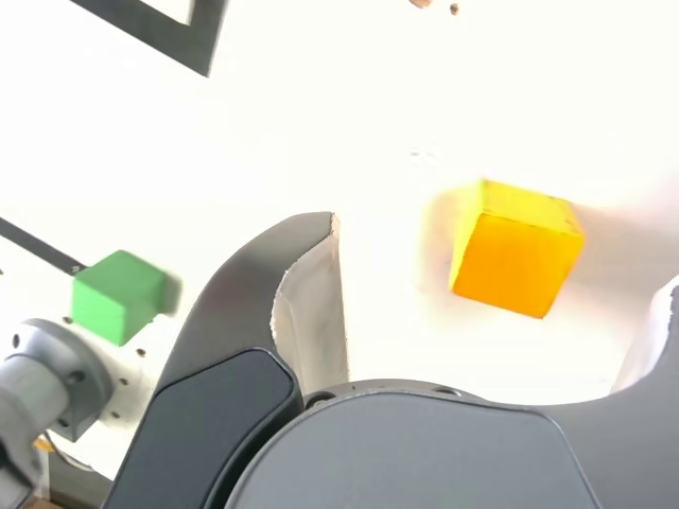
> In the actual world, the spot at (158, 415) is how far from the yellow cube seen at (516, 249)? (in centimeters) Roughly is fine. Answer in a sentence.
From the spot at (158, 415) to the yellow cube seen at (516, 249) it is 14 centimeters.
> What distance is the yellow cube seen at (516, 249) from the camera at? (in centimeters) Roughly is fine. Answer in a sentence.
Along the camera's viewing axis, the yellow cube seen at (516, 249) is 16 centimeters out.
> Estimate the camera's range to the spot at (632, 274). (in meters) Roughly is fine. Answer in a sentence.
The spot at (632, 274) is at a depth of 0.19 meters.
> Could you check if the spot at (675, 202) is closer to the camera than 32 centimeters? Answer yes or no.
Yes
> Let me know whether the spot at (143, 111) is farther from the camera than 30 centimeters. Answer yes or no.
No
